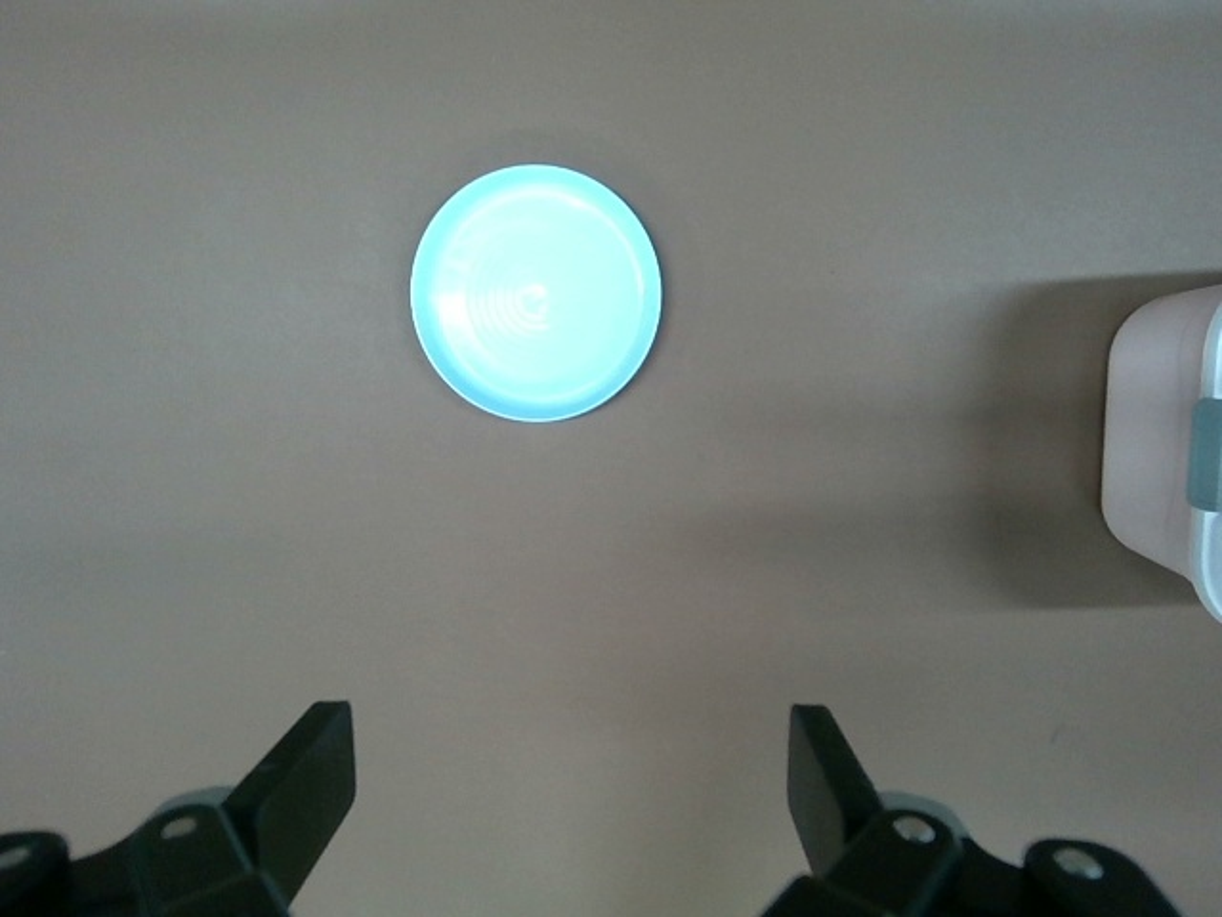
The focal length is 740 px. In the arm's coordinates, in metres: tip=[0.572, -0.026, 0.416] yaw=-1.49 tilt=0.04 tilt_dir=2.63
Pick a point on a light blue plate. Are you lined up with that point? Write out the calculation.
Light blue plate: at (537, 277)
Where the gripper would land: (615, 483)
Gap right in the image: about -0.054 m
Gap up in the image: about 0.158 m
Image right, in the arm's axes = (cos(yaw), sin(yaw)) = (cos(-1.49), sin(-1.49)) = (0.081, -0.997)
Image up, in the arm's axes = (-sin(yaw), cos(yaw)) = (0.997, 0.081)
Move = gap right * image right + gap up * image up = -0.054 * (0.081, -0.997) + 0.158 * (0.997, 0.081) = (0.153, 0.067) m
Goal = tip + move = (0.572, -0.026) + (0.153, 0.067) = (0.725, 0.041) m
Length of the move = sqrt(0.153^2 + 0.067^2) = 0.167 m
Lined up (within 0.02 m)? 0.167 >= 0.02, so no
